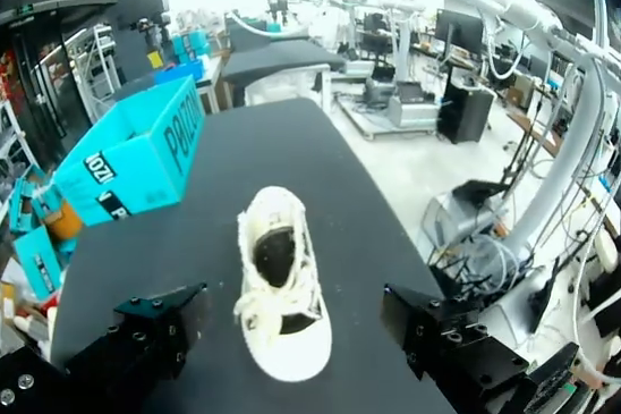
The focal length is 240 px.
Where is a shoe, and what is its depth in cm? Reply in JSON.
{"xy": [281, 311], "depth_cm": 21.7}
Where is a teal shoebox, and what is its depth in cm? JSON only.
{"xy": [127, 169], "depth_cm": 34.8}
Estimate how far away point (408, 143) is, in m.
1.883
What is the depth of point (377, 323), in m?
0.260
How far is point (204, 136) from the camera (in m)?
0.614
